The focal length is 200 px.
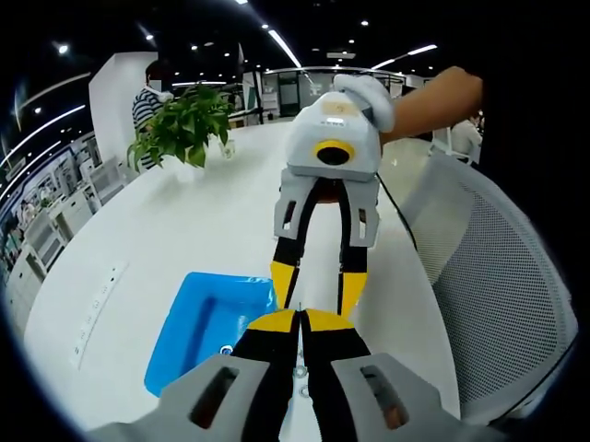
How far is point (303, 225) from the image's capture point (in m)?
0.175

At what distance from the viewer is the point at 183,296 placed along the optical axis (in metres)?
0.195

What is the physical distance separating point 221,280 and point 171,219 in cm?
32.2

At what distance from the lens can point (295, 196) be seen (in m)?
0.176

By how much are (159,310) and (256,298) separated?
0.554 ft

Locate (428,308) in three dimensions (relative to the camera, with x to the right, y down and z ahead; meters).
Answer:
(0.175, 0.117, 0.203)

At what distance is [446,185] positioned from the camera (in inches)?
11.24

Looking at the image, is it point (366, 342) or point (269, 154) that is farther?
point (269, 154)

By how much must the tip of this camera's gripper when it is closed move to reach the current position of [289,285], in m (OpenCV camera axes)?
(-0.012, -0.004, 0.045)

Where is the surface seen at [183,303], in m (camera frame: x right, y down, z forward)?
(-0.141, 0.100, 0.193)

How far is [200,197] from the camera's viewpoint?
0.504 meters

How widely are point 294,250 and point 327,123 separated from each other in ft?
0.344

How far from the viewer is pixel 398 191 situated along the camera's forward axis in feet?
7.019

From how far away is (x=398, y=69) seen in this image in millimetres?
4040

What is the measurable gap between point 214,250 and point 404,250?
13.12 inches

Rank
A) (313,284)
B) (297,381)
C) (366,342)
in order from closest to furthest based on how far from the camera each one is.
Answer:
(297,381) < (366,342) < (313,284)

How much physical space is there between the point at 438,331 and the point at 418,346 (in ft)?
0.123

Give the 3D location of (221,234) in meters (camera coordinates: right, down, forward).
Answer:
(-0.153, 0.025, 0.363)

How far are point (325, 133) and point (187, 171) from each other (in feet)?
2.200

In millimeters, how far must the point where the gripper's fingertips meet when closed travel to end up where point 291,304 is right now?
131

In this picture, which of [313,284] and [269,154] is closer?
[313,284]

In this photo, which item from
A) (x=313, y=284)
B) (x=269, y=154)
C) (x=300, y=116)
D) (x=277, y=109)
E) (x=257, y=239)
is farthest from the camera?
(x=277, y=109)

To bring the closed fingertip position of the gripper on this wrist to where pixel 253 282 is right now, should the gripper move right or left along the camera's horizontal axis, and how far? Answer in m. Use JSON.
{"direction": "left", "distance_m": 0.056}

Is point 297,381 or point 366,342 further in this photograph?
point 366,342

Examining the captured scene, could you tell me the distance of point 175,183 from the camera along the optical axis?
625 mm

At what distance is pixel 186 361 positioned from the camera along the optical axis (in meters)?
0.159

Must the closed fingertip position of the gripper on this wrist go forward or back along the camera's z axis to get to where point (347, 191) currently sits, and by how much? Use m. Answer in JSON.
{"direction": "forward", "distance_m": 0.052}
